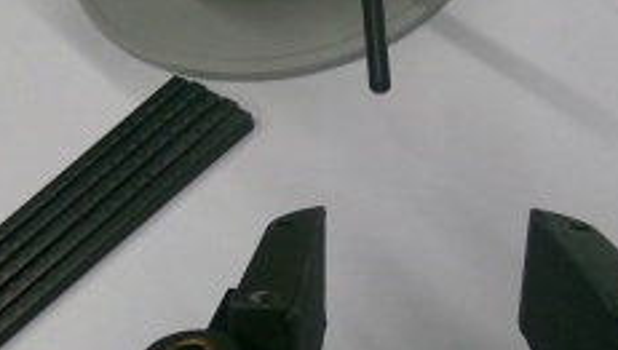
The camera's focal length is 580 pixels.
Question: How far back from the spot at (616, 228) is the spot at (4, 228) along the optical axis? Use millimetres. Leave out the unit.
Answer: 28

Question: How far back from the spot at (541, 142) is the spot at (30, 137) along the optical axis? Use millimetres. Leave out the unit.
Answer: 31

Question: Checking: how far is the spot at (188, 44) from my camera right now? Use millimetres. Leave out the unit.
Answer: 203

